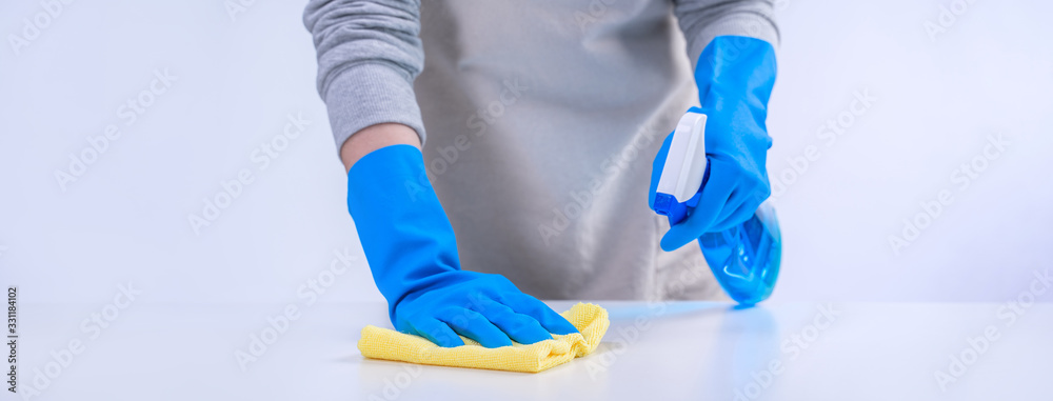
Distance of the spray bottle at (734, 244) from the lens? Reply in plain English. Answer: In camera coordinates, the spray bottle at (734, 244) has a depth of 0.935 m.
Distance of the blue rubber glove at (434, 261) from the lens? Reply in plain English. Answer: In camera coordinates, the blue rubber glove at (434, 261) has a depth of 0.785 m.
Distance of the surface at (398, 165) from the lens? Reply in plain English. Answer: In camera coordinates, the surface at (398, 165) has a depth of 0.815 m.
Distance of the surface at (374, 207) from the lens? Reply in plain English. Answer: In camera coordinates, the surface at (374, 207) has a depth of 0.814 m.
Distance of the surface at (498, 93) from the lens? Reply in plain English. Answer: In camera coordinates, the surface at (498, 93) has a depth of 1.071 m.
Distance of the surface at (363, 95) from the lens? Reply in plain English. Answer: In camera coordinates, the surface at (363, 95) has a depth of 0.851 m.
